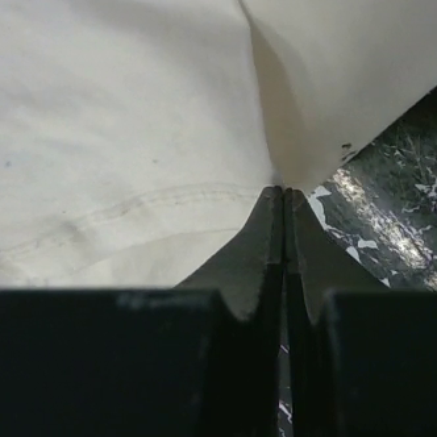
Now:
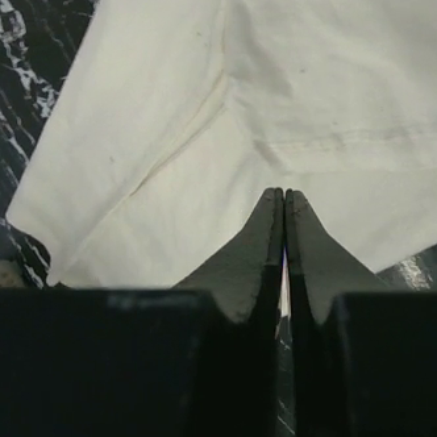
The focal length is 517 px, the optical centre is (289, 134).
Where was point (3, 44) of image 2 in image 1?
out of view
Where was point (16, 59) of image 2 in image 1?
out of view
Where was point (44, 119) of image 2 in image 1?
out of view
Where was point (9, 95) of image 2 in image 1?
out of view
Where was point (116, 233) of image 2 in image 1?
out of view
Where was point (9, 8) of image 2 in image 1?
out of view
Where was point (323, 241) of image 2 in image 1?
on the gripper
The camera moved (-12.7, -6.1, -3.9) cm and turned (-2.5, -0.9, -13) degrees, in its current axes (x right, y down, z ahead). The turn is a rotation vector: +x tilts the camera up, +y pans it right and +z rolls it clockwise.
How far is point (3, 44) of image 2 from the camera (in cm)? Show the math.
Match in image 1: out of view, so can't triangulate
Depth by eye ≈ 46.3 cm
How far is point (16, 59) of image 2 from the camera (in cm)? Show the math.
Match in image 1: out of view, so can't triangulate
Depth by eye ≈ 45.9 cm
